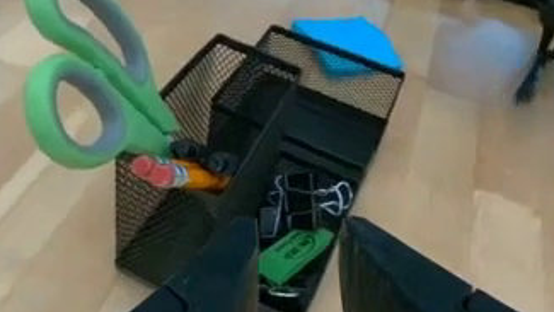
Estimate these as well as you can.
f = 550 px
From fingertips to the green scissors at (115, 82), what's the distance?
Approx. 0.130 meters.
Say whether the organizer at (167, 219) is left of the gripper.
Yes.
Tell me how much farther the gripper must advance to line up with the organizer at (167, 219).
Approx. 0.162 meters.
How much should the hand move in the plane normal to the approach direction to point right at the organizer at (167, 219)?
Left 0.046 meters; down 0.077 meters.
